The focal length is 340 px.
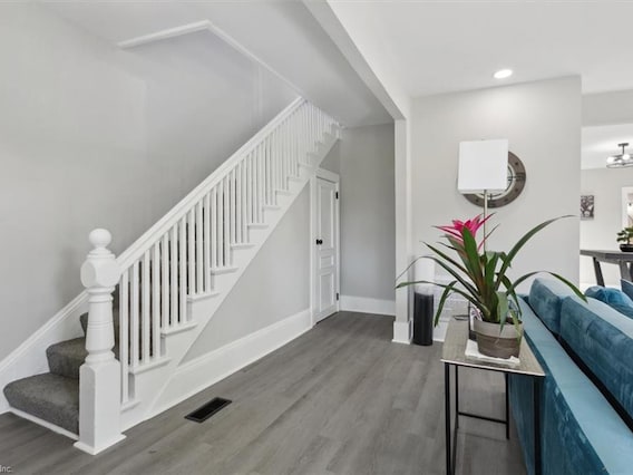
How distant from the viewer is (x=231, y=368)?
9.65ft

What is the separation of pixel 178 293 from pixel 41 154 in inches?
54.4

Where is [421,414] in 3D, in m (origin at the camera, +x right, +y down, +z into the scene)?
(0.70, 1.17, 2.21)

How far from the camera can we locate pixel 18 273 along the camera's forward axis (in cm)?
239

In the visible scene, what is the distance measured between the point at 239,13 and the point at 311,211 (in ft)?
7.79

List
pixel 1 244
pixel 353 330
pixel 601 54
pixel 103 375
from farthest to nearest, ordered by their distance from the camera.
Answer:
pixel 353 330 > pixel 601 54 > pixel 1 244 > pixel 103 375

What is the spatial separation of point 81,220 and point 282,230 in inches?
70.3

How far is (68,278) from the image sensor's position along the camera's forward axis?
266 cm

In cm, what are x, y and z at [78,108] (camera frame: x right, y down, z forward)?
(-185, -100, 270)

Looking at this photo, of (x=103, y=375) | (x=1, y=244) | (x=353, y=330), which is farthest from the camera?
(x=353, y=330)

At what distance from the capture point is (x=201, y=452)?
188cm

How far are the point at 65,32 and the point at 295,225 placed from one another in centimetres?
257

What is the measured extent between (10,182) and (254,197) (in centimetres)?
172

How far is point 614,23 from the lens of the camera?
8.13 feet

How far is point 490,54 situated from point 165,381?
3.75m

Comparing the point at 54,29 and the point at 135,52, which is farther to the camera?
the point at 135,52

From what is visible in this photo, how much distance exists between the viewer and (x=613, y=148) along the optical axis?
5.52 meters

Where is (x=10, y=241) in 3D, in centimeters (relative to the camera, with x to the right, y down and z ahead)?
(-206, 3, 235)

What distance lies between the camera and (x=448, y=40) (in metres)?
2.77

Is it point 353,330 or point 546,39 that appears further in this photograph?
point 353,330

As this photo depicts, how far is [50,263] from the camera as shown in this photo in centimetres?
256

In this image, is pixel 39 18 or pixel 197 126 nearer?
pixel 39 18

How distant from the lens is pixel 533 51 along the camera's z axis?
2881 millimetres
